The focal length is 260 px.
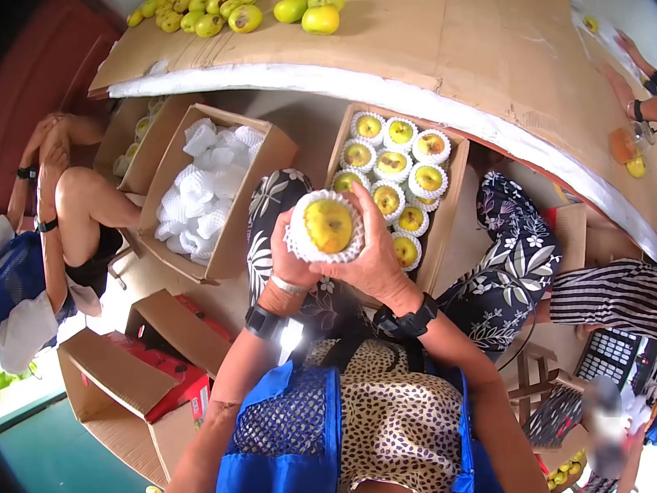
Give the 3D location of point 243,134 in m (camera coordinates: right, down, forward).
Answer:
(-0.223, -0.289, 0.604)

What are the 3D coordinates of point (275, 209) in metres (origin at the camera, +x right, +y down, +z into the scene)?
(-0.088, -0.062, 0.426)

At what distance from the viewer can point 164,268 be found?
32.99 inches

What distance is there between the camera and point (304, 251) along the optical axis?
0.291 meters

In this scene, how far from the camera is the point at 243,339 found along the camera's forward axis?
30.8cm

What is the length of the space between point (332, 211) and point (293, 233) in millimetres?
50

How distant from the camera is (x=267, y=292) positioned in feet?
1.030

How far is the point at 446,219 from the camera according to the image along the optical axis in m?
0.486

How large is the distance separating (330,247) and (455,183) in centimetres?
34.0

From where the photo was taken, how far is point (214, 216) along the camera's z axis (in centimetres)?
54.8

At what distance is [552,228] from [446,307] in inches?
19.95

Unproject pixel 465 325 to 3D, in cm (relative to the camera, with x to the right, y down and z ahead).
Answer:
(22.1, 12.8, 36.9)

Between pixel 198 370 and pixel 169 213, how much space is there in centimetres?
38.7

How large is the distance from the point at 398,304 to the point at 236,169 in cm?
51.4

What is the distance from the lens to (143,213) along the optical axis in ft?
1.877

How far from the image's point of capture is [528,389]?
1.709 feet

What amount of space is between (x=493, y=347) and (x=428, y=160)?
390mm

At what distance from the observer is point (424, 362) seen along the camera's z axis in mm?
317
